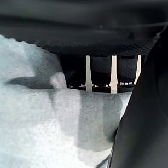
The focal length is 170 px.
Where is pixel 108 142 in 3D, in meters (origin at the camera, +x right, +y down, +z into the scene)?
(0.013, 0.031, 0.090)

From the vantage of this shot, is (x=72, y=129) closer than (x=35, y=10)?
No

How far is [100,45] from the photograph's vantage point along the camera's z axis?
83mm

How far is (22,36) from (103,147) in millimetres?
66

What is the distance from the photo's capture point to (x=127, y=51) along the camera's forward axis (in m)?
0.082

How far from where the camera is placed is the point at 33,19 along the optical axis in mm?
61

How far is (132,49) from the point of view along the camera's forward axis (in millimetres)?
82

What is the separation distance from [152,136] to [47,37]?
0.061 metres

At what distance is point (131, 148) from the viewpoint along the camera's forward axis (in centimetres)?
8.1

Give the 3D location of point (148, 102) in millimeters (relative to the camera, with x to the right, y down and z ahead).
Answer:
(28, 8, 70)

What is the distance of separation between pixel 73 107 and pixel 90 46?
3.2 cm

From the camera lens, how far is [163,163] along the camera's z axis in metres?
0.069

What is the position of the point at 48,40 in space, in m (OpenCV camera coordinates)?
(-0.015, -0.019, 0.076)

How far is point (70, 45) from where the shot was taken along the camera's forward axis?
83 mm

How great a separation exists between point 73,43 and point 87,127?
43mm

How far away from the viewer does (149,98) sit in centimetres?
6.9

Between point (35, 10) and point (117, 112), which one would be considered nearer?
point (35, 10)

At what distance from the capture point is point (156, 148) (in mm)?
69

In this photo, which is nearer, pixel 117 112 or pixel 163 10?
pixel 163 10

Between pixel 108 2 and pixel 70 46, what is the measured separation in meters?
0.035

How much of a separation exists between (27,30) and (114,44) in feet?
0.123
